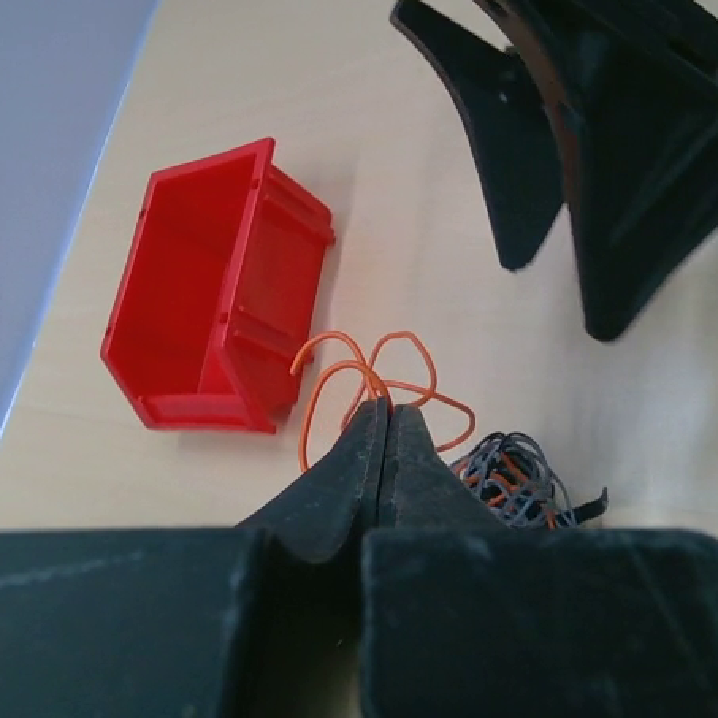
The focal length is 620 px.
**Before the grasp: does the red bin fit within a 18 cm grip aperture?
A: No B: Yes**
B

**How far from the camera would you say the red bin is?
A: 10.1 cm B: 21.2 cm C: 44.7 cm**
C

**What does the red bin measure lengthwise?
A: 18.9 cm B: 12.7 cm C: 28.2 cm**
A

